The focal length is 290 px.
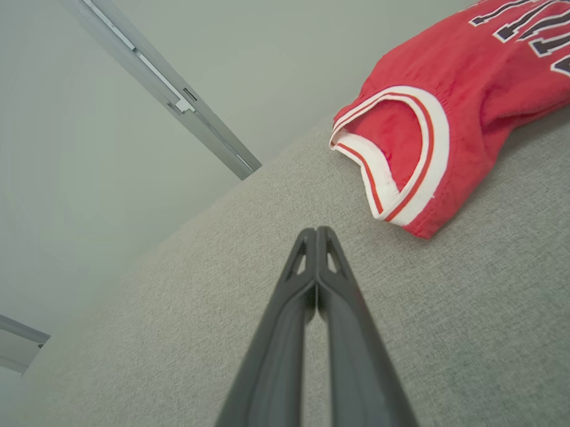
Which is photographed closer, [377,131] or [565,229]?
[565,229]

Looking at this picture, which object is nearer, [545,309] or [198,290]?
[545,309]

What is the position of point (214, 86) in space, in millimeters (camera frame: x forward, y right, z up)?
(626, -149, 270)

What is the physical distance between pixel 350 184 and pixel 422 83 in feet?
0.330

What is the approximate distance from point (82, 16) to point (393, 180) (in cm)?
64.9

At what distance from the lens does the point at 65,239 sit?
0.772 m

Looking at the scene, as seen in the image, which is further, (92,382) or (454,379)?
(92,382)

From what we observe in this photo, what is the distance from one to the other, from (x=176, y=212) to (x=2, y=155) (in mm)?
376

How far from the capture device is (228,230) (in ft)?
1.171

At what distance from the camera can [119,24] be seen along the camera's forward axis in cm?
55.0

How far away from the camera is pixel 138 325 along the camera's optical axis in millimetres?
356

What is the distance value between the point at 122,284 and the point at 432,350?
468mm

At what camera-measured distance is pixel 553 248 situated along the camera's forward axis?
14.1 cm

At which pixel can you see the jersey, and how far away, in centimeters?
(461, 95), 19.6 centimeters

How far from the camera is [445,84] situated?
0.205m

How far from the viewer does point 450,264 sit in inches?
6.61

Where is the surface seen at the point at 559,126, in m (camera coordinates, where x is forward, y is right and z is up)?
(0.177, 0.184, 0.059)

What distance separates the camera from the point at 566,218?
144 mm
